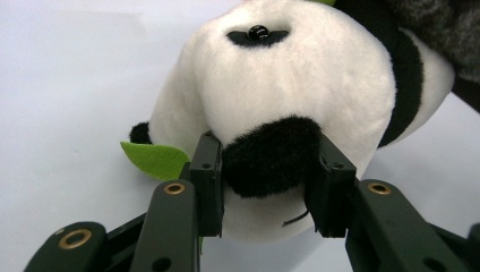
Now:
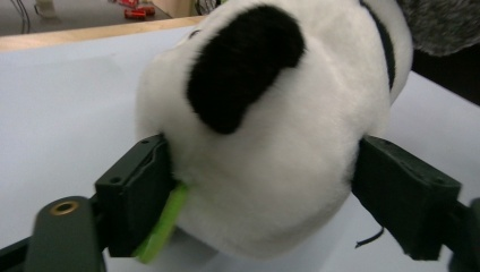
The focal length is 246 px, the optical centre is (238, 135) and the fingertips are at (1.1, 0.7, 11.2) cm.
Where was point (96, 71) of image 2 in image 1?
[122, 27]
